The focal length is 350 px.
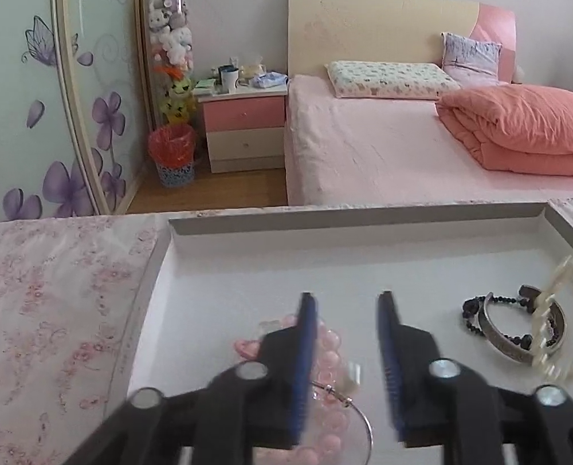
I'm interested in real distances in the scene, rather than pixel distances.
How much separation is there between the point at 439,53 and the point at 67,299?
221.1 cm

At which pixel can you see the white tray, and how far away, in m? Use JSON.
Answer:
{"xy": [348, 228], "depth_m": 0.263}

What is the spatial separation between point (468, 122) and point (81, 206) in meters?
1.60

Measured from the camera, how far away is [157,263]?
0.23 meters

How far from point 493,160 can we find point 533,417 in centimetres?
114.8

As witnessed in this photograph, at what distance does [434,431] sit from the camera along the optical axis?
0.205ft

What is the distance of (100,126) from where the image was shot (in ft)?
4.69

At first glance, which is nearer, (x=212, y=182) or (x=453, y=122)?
(x=453, y=122)

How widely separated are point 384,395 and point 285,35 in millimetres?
2066

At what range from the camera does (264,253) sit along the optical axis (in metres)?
0.26

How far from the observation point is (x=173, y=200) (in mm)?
1763

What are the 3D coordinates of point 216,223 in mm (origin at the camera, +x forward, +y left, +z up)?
(261, 53, 7)

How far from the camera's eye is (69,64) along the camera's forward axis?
1.07m

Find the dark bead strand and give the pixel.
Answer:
(474,313)

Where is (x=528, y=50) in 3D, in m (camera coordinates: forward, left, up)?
(1.810, -1.659, 1.304)

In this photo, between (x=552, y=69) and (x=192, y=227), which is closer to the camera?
(x=192, y=227)

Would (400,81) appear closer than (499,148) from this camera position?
No

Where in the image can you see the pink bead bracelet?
(331,359)

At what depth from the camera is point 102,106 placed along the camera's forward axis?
1.43 m

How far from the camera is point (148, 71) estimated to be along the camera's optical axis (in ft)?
6.14
